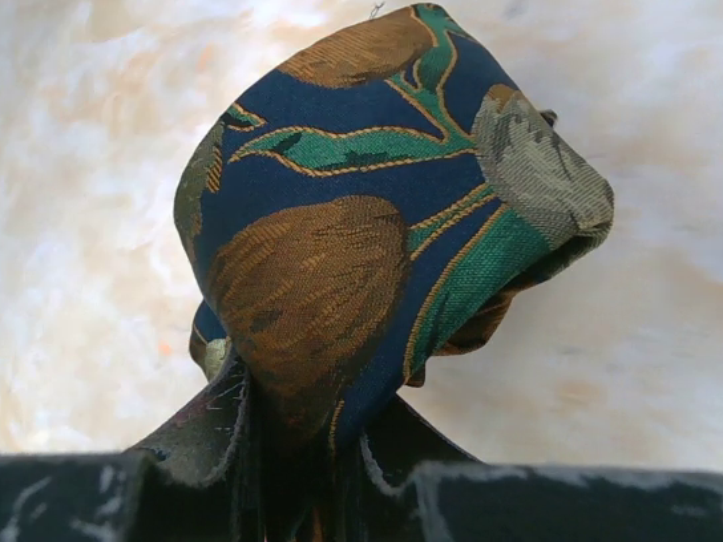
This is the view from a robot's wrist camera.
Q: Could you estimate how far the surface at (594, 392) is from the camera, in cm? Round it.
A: around 18 cm
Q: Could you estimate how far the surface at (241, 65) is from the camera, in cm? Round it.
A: around 24 cm
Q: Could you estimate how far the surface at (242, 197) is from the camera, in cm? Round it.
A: around 10 cm
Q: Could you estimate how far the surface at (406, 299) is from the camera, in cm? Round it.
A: around 9 cm
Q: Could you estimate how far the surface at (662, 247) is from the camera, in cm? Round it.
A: around 18 cm
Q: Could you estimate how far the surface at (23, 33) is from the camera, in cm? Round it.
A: around 28 cm
